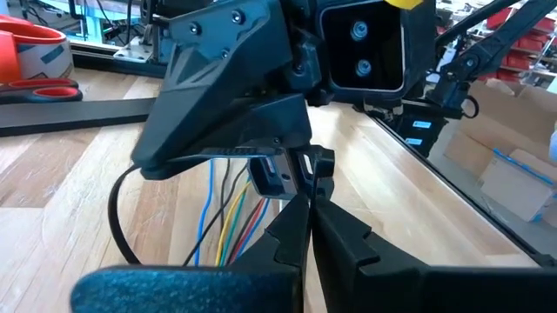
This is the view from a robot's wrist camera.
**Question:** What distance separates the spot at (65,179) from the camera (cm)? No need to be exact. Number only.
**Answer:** 22

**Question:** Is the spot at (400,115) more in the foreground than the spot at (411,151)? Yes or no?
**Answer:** no

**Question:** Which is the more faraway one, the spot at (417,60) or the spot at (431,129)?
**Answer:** spot at (431,129)

